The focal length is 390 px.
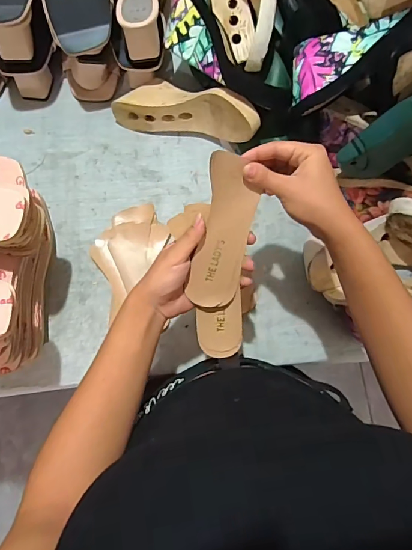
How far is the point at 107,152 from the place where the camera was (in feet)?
2.00

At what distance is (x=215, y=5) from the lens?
573 mm

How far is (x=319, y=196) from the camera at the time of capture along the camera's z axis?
360 millimetres

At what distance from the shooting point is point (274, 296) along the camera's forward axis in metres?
0.57

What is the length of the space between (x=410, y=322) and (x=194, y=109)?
0.41 meters

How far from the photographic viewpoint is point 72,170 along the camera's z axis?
0.60 metres

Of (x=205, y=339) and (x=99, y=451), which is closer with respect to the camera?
(x=99, y=451)

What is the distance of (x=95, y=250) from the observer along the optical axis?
55.6 cm

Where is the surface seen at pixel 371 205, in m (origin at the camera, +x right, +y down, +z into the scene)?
(0.230, -0.098, 0.549)

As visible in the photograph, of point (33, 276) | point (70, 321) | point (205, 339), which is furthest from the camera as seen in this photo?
point (70, 321)

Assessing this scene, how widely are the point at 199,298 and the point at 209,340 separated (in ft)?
0.17

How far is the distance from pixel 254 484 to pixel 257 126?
440 millimetres

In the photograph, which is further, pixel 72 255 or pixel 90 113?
pixel 90 113

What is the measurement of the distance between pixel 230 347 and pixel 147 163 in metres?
0.33

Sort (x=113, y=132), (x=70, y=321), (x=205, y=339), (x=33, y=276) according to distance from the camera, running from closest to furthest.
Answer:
(x=205, y=339)
(x=33, y=276)
(x=70, y=321)
(x=113, y=132)

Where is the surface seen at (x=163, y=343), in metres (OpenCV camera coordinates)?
(-0.059, 0.092, 0.545)

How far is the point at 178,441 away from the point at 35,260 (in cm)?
34.4

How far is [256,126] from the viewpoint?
1.701ft

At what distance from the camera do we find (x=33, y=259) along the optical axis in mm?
488

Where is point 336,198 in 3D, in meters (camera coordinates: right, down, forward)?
(0.119, -0.071, 0.359)

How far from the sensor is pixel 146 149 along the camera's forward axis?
612 mm

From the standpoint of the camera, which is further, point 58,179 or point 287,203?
point 58,179

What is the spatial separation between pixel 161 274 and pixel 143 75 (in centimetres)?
39.6
